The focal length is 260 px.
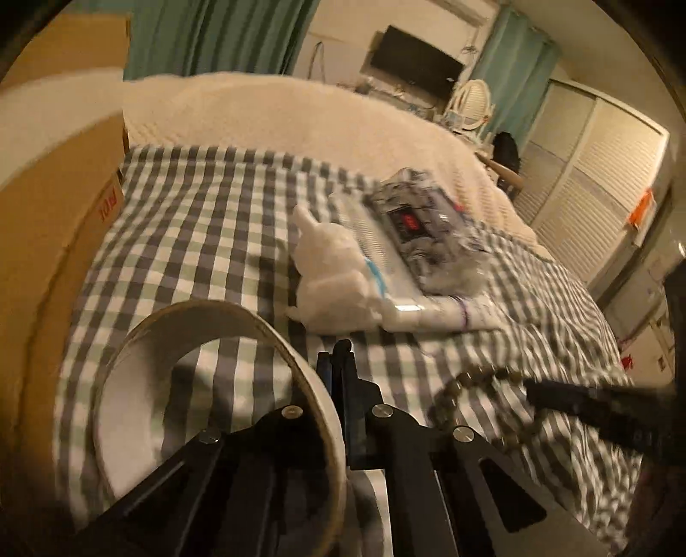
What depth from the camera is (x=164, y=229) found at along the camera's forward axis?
5.58 inches

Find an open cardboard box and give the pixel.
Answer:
(52, 223)

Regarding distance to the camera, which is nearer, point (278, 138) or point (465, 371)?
point (465, 371)

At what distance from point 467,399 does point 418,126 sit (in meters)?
0.50

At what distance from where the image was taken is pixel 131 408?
6.7cm

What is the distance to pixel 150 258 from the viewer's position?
123 millimetres

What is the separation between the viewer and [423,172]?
0.722 feet

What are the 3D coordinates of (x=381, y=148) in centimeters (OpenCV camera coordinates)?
(6.3, -18.9, 30.6)

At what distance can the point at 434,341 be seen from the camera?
0.524 ft

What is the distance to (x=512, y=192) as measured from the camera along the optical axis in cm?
182.1

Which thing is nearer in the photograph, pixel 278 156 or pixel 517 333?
pixel 517 333

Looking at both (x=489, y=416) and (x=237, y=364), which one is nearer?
(x=237, y=364)

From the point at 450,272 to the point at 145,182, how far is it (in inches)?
10.30

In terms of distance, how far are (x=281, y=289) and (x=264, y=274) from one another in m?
0.01

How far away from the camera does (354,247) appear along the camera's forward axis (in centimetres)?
13.0

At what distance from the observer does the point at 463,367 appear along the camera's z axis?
0.15 m

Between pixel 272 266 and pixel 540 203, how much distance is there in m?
2.52

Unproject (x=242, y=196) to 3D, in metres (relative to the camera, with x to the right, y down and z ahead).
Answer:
(-0.069, -0.074, 0.184)

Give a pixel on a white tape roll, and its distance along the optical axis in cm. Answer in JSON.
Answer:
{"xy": [206, 386], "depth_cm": 9.2}
